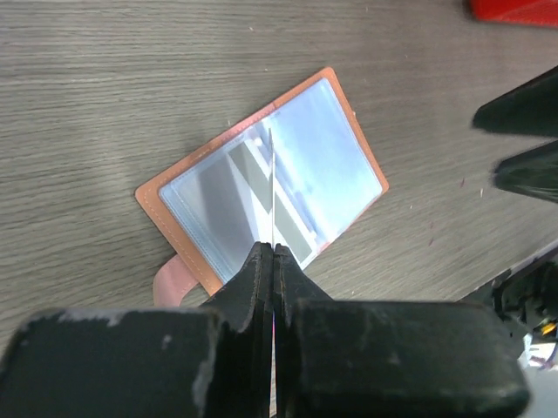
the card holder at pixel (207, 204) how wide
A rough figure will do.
About 10 centimeters, judging by the image.
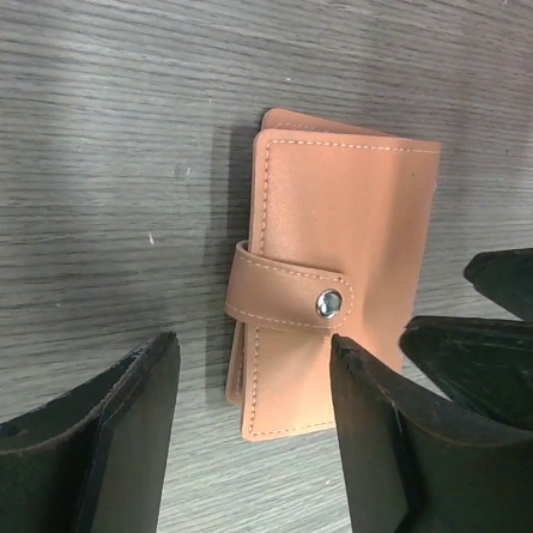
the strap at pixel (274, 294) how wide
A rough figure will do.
About 2 centimeters, judging by the image.
